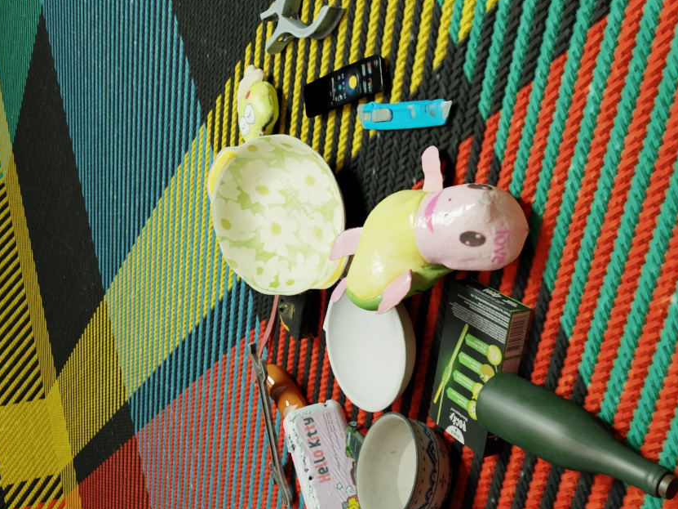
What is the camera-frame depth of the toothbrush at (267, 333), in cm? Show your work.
Edge pixels: (276, 295), (252, 383)
Physical size across the line of sight: about 13.1 cm
Apparent size = sqrt((276 - 252)^2 + (383 - 295)^2) = 91 px
Focal length: about 750 px
Depth = focal length * physical size / apparent size = 750 * 13.1 / 91 = 108.0 cm
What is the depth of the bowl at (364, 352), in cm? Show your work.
Edge pixels: (369, 310), (369, 412)
Physical size across the line of sight: about 11.1 cm
Apparent size = 412 - 310 = 102 px
Depth = focal length * physical size / apparent size = 750 * 11.1 / 102 = 81.6 cm
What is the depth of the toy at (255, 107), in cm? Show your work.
Edge pixels: (251, 64), (257, 137)
Physical size across the line of sight: about 9.7 cm
Apparent size = sqrt((257 - 251)^2 + (137 - 64)^2) = 73 px
Depth = focal length * physical size / apparent size = 750 * 9.7 / 73 = 99.7 cm
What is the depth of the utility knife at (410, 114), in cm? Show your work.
Edge pixels: (358, 116), (449, 111)
Physical size across the line of sight: about 9.4 cm
Apparent size = sqrt((449 - 358)^2 + (116 - 111)^2) = 91 px
Depth = focal length * physical size / apparent size = 750 * 9.4 / 91 = 77.5 cm
